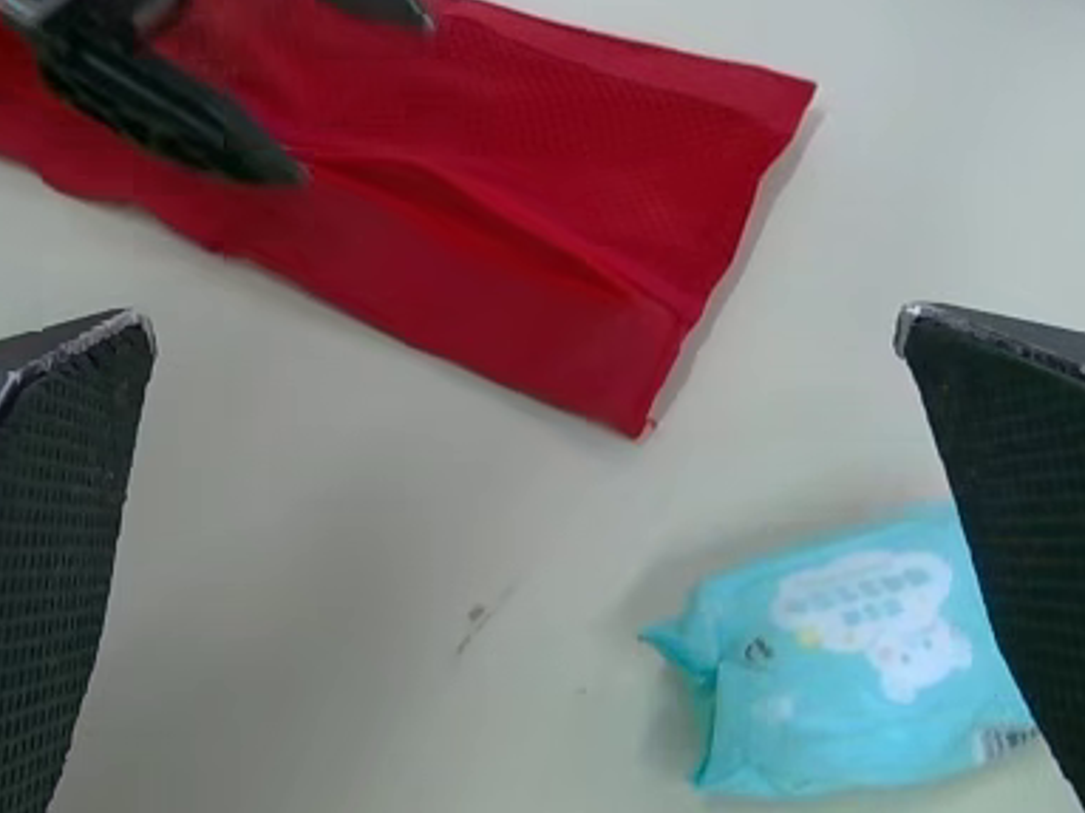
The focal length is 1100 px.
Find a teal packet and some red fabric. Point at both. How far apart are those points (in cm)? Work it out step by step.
Teal packet: pixel (842, 667), depth: about 20.9 cm
Red fabric: pixel (528, 199), depth: about 33.2 cm
Difference across the image: about 11.0 cm
Depth difference = 33.2 - 20.9 = 12.3 cm
Total distance = sqrt(difference across the image^2 + depth difference^2) = sqrt(11.0^2 + 12.3^2) = 16.5 cm
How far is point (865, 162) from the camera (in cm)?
37.1
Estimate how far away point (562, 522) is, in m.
0.26
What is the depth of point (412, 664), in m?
0.23
